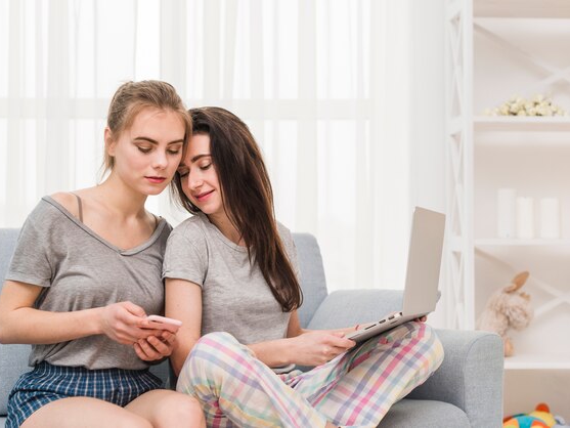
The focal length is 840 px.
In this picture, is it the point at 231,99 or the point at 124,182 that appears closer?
the point at 124,182

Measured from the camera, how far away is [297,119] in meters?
3.15

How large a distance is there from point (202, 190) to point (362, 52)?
5.01 feet

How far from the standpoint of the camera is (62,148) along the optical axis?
306 centimetres

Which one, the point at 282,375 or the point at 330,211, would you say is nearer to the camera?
the point at 282,375

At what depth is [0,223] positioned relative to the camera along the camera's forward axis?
10.0 feet

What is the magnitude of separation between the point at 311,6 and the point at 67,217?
173cm

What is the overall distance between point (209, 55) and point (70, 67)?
20.1 inches

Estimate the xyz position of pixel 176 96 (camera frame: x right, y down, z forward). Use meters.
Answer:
(-0.23, -0.25, 1.79)

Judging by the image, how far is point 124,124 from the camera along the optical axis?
1740 millimetres

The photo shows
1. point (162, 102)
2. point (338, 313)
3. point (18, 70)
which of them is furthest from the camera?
point (18, 70)

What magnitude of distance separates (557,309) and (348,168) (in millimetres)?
959

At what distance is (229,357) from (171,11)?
1.90 meters

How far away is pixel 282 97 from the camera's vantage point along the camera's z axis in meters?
3.16

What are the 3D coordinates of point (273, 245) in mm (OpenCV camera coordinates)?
(-26, 72, 1930)

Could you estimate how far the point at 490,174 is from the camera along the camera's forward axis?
10.6ft

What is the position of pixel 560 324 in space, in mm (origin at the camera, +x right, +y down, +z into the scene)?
(1045, 418, 3212)

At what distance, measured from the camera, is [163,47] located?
3115 mm

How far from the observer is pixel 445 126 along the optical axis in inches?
126

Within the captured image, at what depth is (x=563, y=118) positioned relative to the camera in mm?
2949

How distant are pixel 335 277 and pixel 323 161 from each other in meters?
0.44

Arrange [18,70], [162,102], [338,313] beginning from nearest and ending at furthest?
[162,102] → [338,313] → [18,70]
